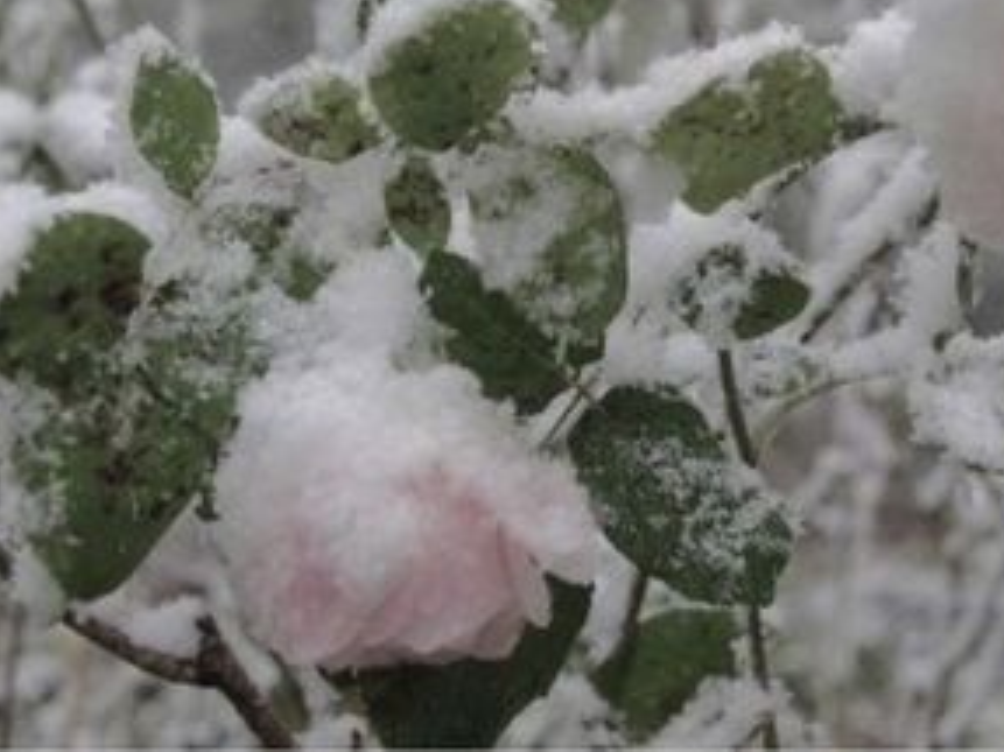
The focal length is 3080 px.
(1) Grasp planning: width of the pink rose located at (393, 519) in cm?
Solution: 7.4
(2) Using depth, how far is the snow-covered leaf located at (470, 683) from the pink rose located at (393, 519) in cm?
Solution: 5.7
